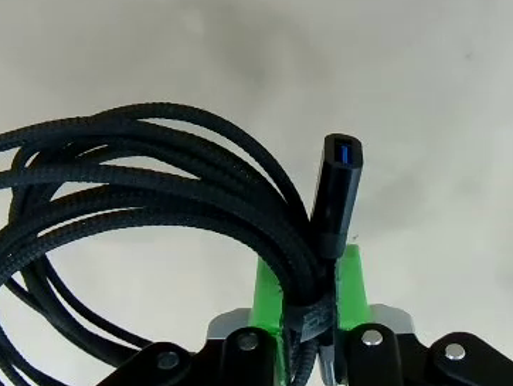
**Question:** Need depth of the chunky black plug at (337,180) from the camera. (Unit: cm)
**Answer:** 12.5 cm.

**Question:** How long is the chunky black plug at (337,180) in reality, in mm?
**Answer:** 34 mm.

